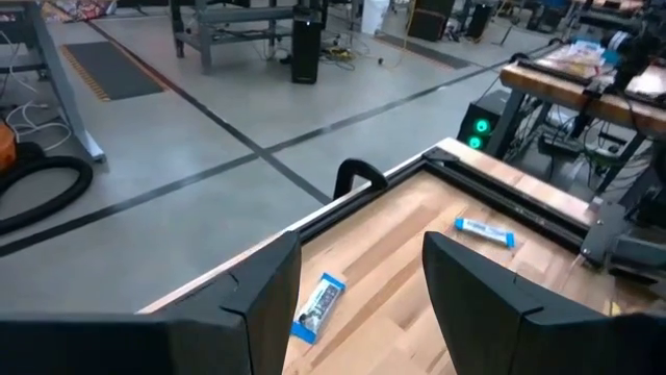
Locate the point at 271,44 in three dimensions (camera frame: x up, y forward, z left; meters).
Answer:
(1.666, 3.829, 0.731)

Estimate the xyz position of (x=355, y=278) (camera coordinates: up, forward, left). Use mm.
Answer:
(-121, 464, -28)

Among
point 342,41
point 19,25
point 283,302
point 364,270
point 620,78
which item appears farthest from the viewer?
point 342,41

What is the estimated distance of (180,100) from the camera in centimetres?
276.8

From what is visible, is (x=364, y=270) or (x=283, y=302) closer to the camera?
(x=283, y=302)

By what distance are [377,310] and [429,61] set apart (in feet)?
15.524

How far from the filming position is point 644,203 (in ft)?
1.594

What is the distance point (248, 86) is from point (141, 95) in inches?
35.53

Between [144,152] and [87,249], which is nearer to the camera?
[87,249]

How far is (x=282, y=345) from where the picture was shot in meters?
0.083

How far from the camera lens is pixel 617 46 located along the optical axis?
45.78 inches

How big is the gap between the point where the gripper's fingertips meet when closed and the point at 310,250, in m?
0.392

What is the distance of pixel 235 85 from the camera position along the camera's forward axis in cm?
314.9

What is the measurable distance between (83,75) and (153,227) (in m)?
2.197

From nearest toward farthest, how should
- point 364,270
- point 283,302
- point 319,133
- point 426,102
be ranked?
point 283,302 → point 364,270 → point 319,133 → point 426,102

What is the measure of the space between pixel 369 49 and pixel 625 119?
12.617 ft

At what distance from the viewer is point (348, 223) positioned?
548mm

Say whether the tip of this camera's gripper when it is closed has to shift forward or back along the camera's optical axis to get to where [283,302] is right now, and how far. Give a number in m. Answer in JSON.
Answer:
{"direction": "back", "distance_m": 0.028}

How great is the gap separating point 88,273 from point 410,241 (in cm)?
145.1

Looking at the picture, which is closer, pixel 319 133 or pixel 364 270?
pixel 364 270

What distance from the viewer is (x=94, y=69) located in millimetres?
3057

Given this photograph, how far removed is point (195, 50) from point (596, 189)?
399.0 centimetres

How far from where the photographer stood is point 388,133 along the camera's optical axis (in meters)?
2.764

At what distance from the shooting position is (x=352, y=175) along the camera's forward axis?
2.071ft

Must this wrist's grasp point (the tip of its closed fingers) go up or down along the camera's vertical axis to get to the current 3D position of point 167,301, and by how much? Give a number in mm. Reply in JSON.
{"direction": "down", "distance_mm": 110}

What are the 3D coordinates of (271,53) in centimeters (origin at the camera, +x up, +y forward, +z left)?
(157.0, 385.8, 73.6)

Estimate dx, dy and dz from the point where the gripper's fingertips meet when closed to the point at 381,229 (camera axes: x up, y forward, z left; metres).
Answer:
(-0.044, 0.437, -0.065)
